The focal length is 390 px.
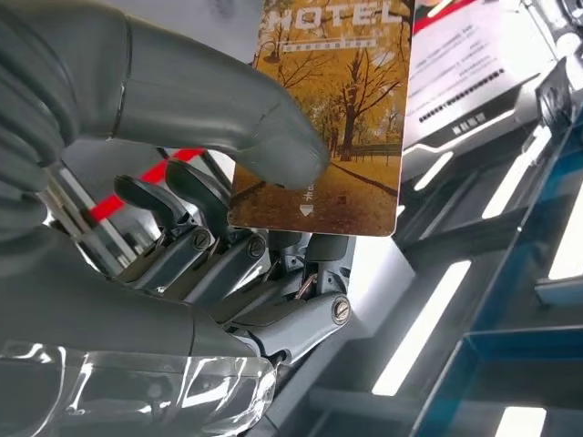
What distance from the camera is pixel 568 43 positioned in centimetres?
159.3

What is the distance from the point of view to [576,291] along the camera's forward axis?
85.20 inches

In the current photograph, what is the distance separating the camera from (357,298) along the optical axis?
348.2cm

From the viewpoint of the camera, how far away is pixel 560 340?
1.987 m

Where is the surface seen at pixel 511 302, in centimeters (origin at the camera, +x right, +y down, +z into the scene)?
(150.9, 57.8, 258.1)

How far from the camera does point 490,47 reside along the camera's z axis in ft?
18.631

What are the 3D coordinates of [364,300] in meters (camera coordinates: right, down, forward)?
(0.670, 0.751, 3.529)

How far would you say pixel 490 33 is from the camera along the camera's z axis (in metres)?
5.633

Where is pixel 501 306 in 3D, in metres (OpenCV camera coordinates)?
(1.396, 0.585, 2.507)

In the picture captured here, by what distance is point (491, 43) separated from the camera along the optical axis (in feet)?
18.586

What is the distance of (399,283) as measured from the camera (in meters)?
3.815

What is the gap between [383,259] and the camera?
12.348 feet

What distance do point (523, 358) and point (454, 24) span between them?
536.8cm
